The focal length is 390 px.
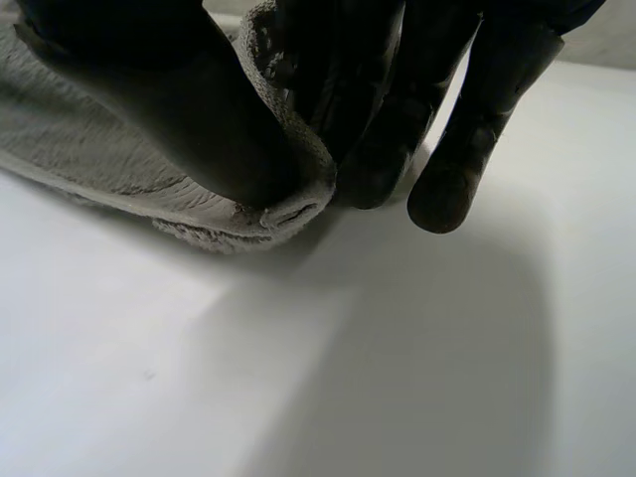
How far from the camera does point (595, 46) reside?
49.2cm

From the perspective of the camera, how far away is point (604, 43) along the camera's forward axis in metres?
0.487
